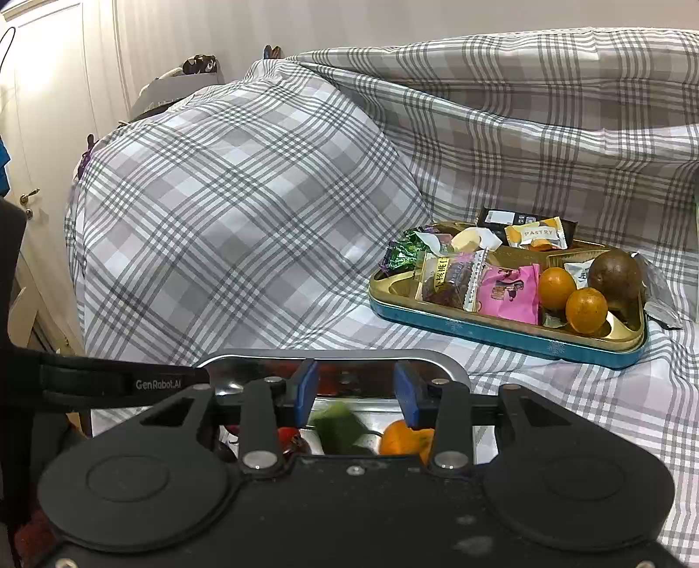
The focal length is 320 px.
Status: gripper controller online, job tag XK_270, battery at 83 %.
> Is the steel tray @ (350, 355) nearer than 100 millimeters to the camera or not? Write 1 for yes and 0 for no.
0
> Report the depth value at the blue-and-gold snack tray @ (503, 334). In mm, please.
Approx. 264 millimeters.
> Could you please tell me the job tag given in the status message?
The job tag is XK_270.
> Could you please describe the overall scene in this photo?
A dark gripper with two fingers is in front of a shiny metal tray that holds some colourful items. Behind it, a second tray of packaged snacks and round fruit rests on a surface draped with plaid fabric. A pale door with a handle is visible on the left.
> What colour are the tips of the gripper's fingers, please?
They are blue.
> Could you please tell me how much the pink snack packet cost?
I'm afraid the photo can't tell me what the pink packet cost.
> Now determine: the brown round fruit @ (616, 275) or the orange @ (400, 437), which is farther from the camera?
The brown round fruit.
